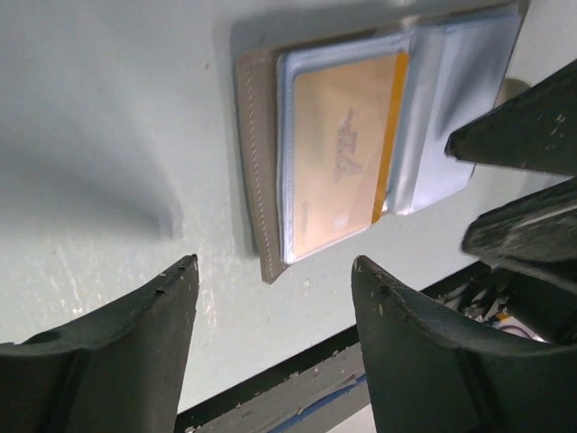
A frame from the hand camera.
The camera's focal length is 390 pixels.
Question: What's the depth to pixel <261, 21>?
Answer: 12.8 centimeters.

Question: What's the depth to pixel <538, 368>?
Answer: 4.6 centimeters.

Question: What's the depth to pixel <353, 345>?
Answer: 29.8 centimeters.

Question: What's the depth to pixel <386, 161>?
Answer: 18.5 centimeters.

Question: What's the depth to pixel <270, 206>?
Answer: 16.4 centimeters.

